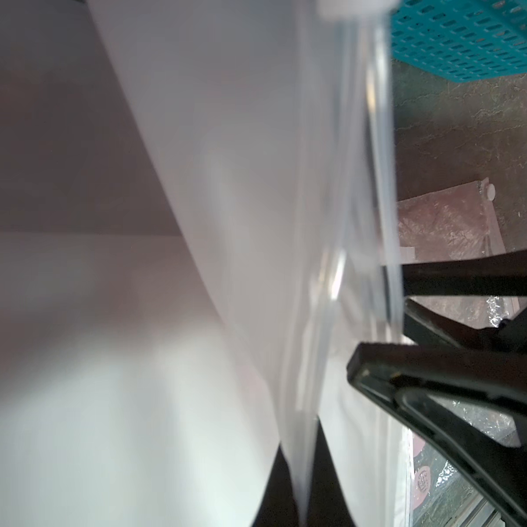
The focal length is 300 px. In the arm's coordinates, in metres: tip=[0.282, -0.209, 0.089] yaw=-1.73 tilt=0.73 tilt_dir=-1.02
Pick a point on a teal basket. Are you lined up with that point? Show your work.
Teal basket: at (465, 41)
Going straight down, the gripper lands at: (225, 361)
Offset right in the picture ≈ 0.133 m
Offset up in the picture ≈ 0.174 m
Picture right, in the arm's axes = (cos(yaw), sin(yaw)) = (cos(-1.73), sin(-1.73)) = (-0.159, -0.987)
Picture up, in the arm's axes = (-sin(yaw), cos(yaw)) = (0.987, -0.159)
Move = offset right × picture right + offset up × picture up = 0.133 × (-0.159, -0.987) + 0.174 × (0.987, -0.159) = (0.151, -0.159) m
Goal = tip + move = (0.282, -0.209) + (0.151, -0.159) = (0.433, -0.368) m
Distance to move = √(0.151² + (-0.159)²) = 0.219 m
Lined up (within 0.02 m)? 0.219 ≥ 0.02, so no
